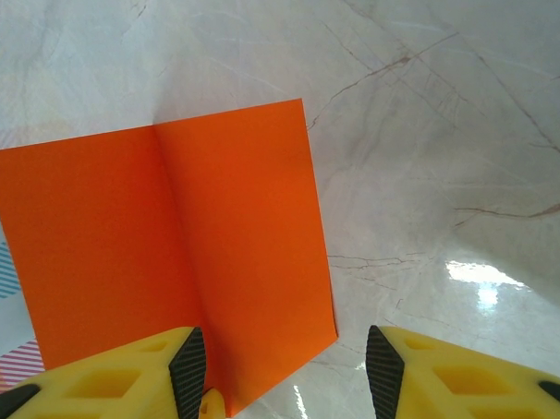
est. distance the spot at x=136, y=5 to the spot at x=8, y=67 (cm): 20.8
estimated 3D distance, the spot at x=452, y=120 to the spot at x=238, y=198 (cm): 8.9
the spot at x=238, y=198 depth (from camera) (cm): 15.6
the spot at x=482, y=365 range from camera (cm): 6.8
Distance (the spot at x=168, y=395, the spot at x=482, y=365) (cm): 5.9
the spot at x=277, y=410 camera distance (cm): 20.8
